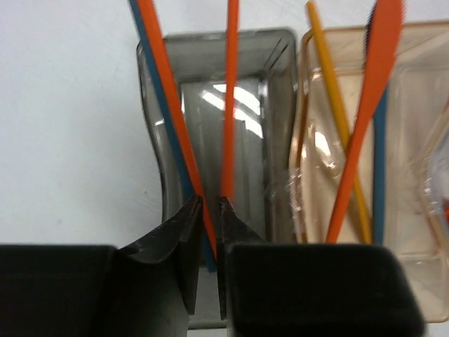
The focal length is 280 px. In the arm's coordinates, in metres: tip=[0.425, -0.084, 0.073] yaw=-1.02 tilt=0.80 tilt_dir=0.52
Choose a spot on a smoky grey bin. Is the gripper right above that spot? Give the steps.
Smoky grey bin: pixel (276, 53)
Where the gripper would land: (210, 187)
Error right in the image ≈ 0.038 m
Error up in the image ≈ 0.081 m
Image right, in the arm's axes = (cos(yaw), sin(yaw)) = (cos(-1.02), sin(-1.02)) = (0.523, -0.852)
Image up, in the arm's axes = (-sin(yaw), cos(yaw)) = (0.852, 0.523)
Move = error right × image right + error up × image up = 0.038 × (0.523, -0.852) + 0.081 × (0.852, 0.523) = (0.089, 0.010) m
Target = tip + move = (0.425, -0.084) + (0.089, 0.010) = (0.514, -0.074) m
Distance to move = √(0.089² + 0.010²) = 0.090 m
Lined up (within 0.02 m)? 0.090 ≥ 0.02, so no
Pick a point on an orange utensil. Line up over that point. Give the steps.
Orange utensil: pixel (169, 77)
Where the gripper would land: (210, 187)
Error right in the image ≈ -0.019 m
Error up in the image ≈ 0.065 m
Image right, in the arm's axes = (cos(yaw), sin(yaw)) = (cos(-1.02), sin(-1.02)) = (0.523, -0.852)
Image up, in the arm's axes = (-sin(yaw), cos(yaw)) = (0.852, 0.523)
Move = error right × image right + error up × image up = -0.019 × (0.523, -0.852) + 0.065 × (0.852, 0.523) = (0.045, 0.050) m
Target = tip + move = (0.425, -0.084) + (0.045, 0.050) = (0.470, -0.034) m
Distance to move = √(0.045² + 0.050²) = 0.067 m
Lined up before moving (within 0.02 m)? 0.067 ≥ 0.02, so no
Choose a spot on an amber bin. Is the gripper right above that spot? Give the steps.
Amber bin: pixel (410, 176)
Where the gripper would land: (210, 187)
Error right in the image ≈ 0.136 m
Error up in the image ≈ 0.009 m
Image right, in the arm's axes = (cos(yaw), sin(yaw)) = (cos(-1.02), sin(-1.02)) = (0.523, -0.852)
Image up, in the arm's axes = (-sin(yaw), cos(yaw)) = (0.852, 0.523)
Move = error right × image right + error up × image up = 0.136 × (0.523, -0.852) + 0.009 × (0.852, 0.523) = (0.079, -0.111) m
Target = tip + move = (0.425, -0.084) + (0.079, -0.111) = (0.504, -0.195) m
Distance to move = √(0.079² + (-0.111)²) = 0.136 m
Lined up (within 0.02 m)? 0.136 ≥ 0.02, so no
